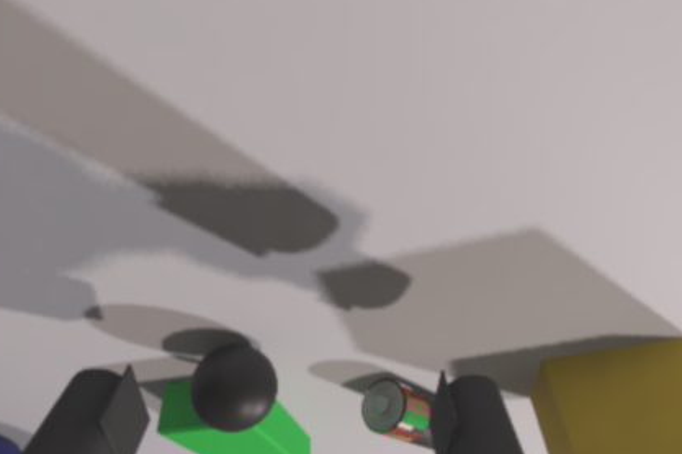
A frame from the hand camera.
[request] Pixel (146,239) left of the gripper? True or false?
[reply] True.
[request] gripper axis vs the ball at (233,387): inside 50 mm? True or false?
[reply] True.
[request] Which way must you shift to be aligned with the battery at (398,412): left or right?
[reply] right
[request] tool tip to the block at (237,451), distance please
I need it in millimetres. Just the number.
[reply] 86
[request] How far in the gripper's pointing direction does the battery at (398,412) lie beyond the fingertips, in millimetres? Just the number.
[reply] 32
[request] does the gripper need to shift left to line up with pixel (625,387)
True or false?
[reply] False.
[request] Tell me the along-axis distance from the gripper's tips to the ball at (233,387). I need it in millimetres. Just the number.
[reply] 12
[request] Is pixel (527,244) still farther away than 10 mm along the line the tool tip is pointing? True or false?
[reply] True.
